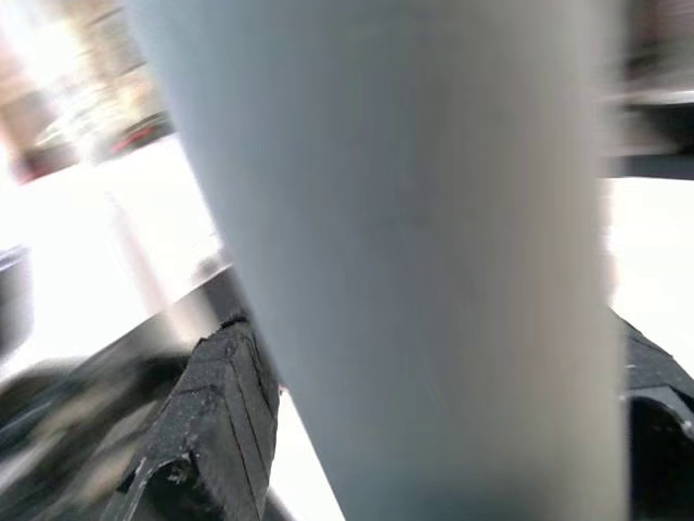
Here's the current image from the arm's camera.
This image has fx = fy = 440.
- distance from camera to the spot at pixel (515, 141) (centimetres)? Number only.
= 4.3
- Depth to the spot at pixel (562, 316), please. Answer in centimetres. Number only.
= 5.2
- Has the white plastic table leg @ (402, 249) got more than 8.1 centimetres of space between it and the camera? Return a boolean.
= False
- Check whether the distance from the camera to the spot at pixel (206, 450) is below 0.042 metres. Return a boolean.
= False
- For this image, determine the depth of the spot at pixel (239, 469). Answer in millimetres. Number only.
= 67
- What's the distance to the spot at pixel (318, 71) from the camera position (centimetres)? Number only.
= 3.8
